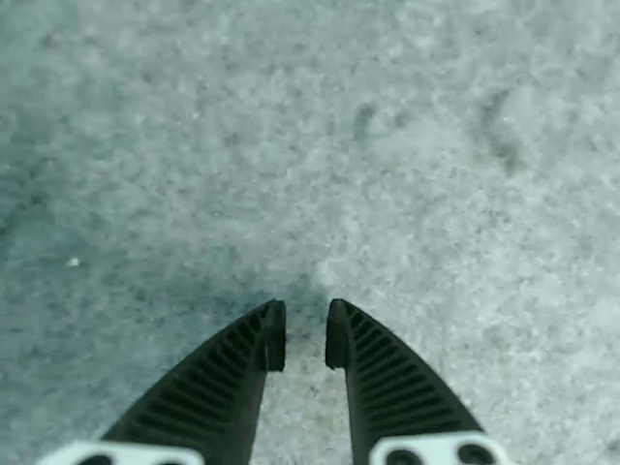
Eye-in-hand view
Need the closer of the spot at (x=408, y=419) and the spot at (x=424, y=233) to the camera.
The spot at (x=408, y=419).
Need the closer of the spot at (x=531, y=408) and the spot at (x=374, y=325) to the camera.
The spot at (x=374, y=325).
What's the depth to the spot at (x=139, y=62)?
0.109 metres.
Distance, the spot at (x=408, y=419) to the spot at (x=531, y=408)?
0.079 metres.
Say the depth of the spot at (x=28, y=439).
0.118 metres.
